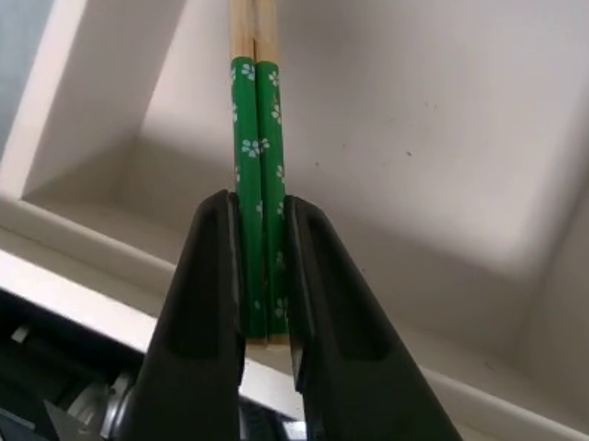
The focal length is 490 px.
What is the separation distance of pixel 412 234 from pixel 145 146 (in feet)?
0.726

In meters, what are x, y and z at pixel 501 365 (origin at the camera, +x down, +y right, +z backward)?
(0.099, 0.138, -0.351)

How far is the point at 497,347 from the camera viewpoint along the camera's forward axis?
15.21 inches

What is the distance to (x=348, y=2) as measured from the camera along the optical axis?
0.388 meters

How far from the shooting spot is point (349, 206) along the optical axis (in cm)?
38.7

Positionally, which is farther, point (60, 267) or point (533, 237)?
point (533, 237)

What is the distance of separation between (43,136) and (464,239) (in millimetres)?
302

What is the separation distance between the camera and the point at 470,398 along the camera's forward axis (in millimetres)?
248

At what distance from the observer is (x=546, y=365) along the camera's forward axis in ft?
1.095

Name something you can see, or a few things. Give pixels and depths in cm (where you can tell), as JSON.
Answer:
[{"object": "drawer", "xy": [464, 121], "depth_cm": 38.7}, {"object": "chopsticks", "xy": [255, 136]}]

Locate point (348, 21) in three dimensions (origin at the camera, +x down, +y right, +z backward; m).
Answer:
(-0.155, 0.040, -0.388)

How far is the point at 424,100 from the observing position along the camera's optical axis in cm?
38.8

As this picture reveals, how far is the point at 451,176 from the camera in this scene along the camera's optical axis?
15.23 inches

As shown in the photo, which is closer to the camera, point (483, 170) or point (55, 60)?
point (55, 60)

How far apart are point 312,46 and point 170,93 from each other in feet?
0.386

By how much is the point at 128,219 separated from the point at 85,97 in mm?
93

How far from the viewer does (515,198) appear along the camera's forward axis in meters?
0.385
